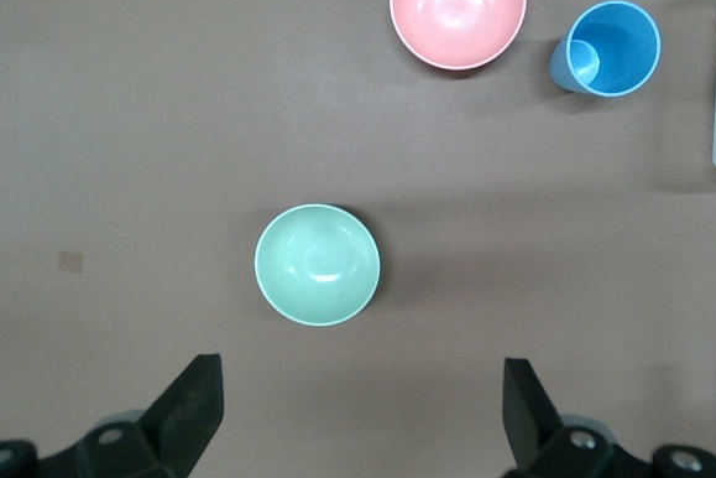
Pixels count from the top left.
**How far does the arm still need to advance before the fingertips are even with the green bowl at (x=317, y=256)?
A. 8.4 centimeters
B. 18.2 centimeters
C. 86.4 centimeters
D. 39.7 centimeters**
D.

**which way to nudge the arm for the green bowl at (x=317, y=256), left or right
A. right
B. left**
B.

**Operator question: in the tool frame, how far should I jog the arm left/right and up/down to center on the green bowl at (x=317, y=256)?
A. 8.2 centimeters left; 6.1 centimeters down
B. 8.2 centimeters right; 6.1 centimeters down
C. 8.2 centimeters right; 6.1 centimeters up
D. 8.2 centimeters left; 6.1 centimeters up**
A.

